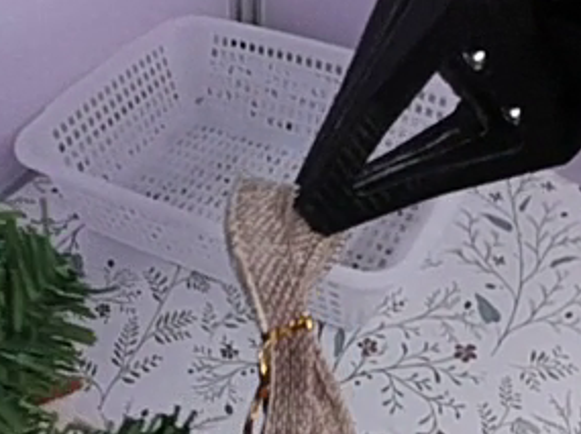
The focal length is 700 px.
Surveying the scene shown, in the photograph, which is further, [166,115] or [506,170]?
[166,115]

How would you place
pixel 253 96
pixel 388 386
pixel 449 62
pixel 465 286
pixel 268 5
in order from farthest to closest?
pixel 268 5, pixel 253 96, pixel 465 286, pixel 388 386, pixel 449 62

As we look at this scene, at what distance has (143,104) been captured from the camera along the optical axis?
2.191 feet

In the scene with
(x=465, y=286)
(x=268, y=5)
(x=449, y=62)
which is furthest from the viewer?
(x=268, y=5)

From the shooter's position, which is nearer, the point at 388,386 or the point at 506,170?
the point at 506,170

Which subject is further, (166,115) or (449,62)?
(166,115)

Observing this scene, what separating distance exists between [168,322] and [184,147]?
8.59 inches

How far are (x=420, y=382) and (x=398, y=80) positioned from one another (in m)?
0.363

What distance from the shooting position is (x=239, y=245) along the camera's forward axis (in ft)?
0.599

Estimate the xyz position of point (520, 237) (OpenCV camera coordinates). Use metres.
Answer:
(0.210, 0.017, 0.610)

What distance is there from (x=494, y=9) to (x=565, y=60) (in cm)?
2.4

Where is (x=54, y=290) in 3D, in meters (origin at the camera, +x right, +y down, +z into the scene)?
(-0.068, 0.020, 0.192)

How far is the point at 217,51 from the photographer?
69.2 centimetres

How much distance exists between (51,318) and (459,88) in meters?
0.134

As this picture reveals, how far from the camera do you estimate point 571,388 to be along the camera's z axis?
488 mm

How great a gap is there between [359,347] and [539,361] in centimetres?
14.2

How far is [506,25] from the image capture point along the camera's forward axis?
16.8 centimetres

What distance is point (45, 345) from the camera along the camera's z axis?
0.195 meters

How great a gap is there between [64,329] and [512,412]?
0.375 meters

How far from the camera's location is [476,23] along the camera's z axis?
0.550 feet

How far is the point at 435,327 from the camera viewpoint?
534 millimetres

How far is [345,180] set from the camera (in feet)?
0.627

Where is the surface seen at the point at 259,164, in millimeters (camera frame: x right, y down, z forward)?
(-30, -51, 675)
